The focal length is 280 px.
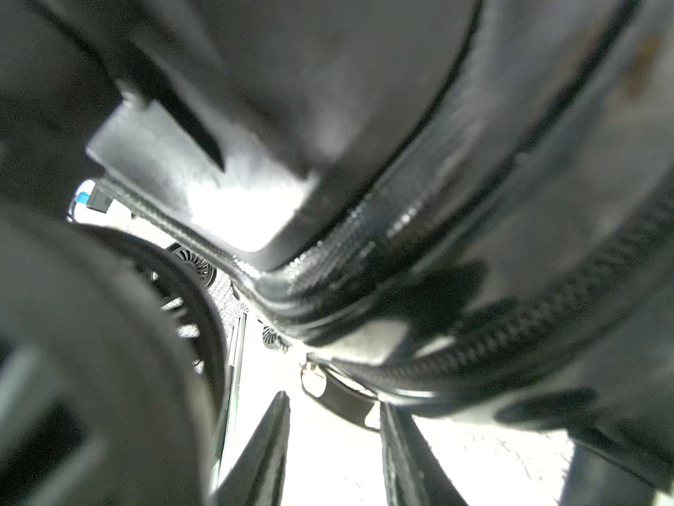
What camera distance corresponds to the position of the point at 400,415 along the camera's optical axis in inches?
3.17

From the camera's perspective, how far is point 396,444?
74mm

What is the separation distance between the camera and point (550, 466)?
0.12 meters

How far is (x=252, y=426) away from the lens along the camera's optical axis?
39.3 cm

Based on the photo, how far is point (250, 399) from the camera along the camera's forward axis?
452 mm

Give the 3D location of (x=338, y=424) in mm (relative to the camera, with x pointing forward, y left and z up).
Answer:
(250, -1, -139)

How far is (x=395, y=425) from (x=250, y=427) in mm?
390

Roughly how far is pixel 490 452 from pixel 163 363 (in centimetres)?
16.1

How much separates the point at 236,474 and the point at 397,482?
0.04 metres

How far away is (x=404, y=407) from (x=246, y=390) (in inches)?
18.82

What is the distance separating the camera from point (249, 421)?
1.338 ft

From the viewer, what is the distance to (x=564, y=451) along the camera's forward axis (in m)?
0.12

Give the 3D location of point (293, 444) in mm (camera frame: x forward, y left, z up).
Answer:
(290, 44, -180)

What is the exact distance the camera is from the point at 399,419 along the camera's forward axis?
7.9 centimetres

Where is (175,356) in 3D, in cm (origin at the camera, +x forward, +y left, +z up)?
(5.0, 2.8, -1.7)

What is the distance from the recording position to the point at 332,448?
0.791ft
